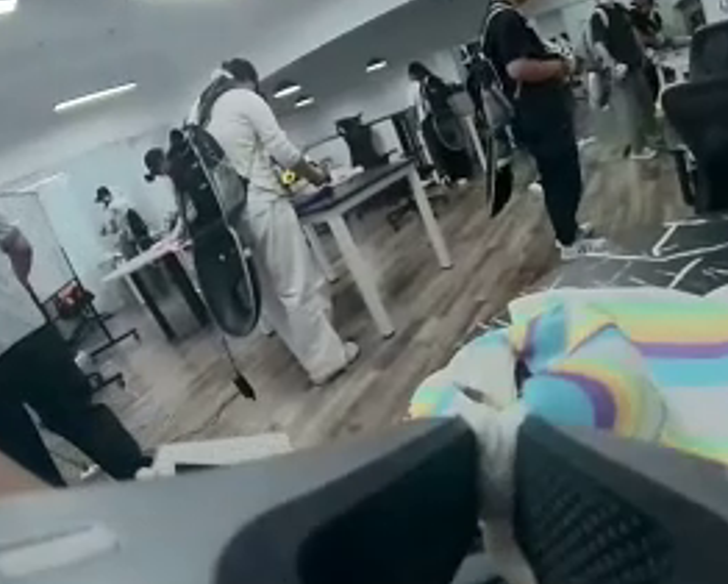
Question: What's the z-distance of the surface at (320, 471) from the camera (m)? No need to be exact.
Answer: Approximately 0.08 m

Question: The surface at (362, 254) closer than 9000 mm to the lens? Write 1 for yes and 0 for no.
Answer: 1

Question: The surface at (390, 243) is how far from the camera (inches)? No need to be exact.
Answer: Approximately 147 in

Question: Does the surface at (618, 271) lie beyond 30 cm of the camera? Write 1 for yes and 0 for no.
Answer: 1

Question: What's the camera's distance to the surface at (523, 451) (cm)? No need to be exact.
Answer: Approximately 10 cm

